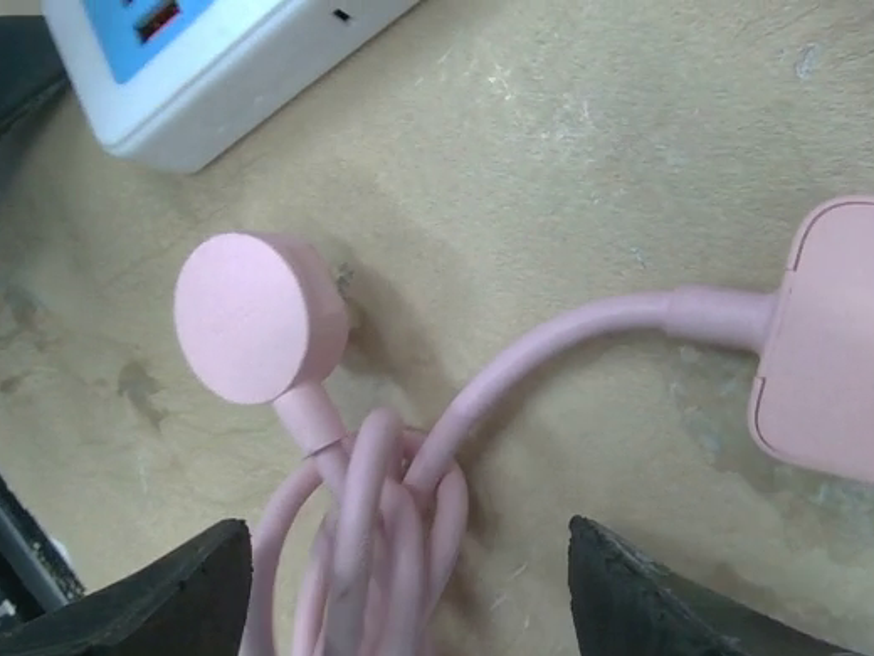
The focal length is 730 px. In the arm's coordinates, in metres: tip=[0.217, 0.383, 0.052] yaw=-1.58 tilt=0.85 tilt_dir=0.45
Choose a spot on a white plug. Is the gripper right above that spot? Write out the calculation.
White plug: at (185, 68)
Going straight down, the gripper lands at: (442, 524)
Offset right in the picture ≈ -0.052 m
Offset up in the picture ≈ 0.102 m
Picture right, in the arm's axes = (cos(yaw), sin(yaw)) = (cos(-1.58), sin(-1.58)) = (-0.009, -1.000)
Picture up, in the arm's axes = (-sin(yaw), cos(yaw)) = (1.000, -0.009)
Move = offset right × picture right + offset up × picture up = -0.052 × (-0.009, -1.000) + 0.102 × (1.000, -0.009) = (0.102, 0.051) m
New position = tip + move = (0.217, 0.383) + (0.102, 0.051) = (0.319, 0.434) m
Length of the move = √(0.102² + 0.051²) = 0.114 m
Lined up (within 0.02 m)? 0.114 ≥ 0.02, so no
